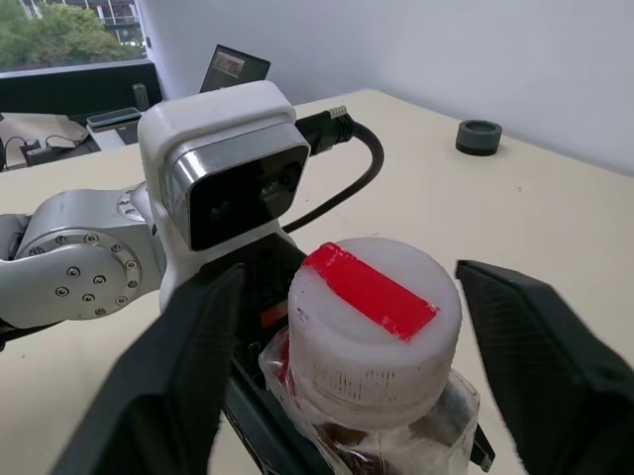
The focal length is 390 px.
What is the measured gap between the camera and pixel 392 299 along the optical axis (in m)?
0.093

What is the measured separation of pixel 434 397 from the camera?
95 mm

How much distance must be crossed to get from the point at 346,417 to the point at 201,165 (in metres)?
0.075

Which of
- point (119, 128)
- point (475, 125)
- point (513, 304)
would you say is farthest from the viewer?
point (119, 128)

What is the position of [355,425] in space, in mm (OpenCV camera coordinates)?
(11, 45, 94)

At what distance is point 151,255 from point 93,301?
0.125 ft

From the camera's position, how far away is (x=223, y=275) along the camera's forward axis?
87mm

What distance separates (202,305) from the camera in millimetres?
74

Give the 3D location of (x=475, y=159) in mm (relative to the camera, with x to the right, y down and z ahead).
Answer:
(252, -122, 596)

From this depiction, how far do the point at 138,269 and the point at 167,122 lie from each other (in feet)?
0.383

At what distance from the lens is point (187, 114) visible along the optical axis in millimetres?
111

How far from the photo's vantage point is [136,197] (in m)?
0.205

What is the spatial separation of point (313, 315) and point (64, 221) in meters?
0.157

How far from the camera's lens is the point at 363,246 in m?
0.111

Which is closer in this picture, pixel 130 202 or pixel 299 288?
pixel 299 288

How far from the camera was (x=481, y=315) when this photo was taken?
8.7 cm

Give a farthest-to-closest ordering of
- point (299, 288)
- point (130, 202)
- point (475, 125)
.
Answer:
point (475, 125) → point (130, 202) → point (299, 288)

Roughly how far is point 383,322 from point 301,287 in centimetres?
2.3

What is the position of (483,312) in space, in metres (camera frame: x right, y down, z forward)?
(0.039, 0.016, 0.086)

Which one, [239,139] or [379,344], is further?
[239,139]

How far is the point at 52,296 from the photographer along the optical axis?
0.625 ft

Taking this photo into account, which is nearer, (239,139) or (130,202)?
(239,139)

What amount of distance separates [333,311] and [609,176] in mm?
633
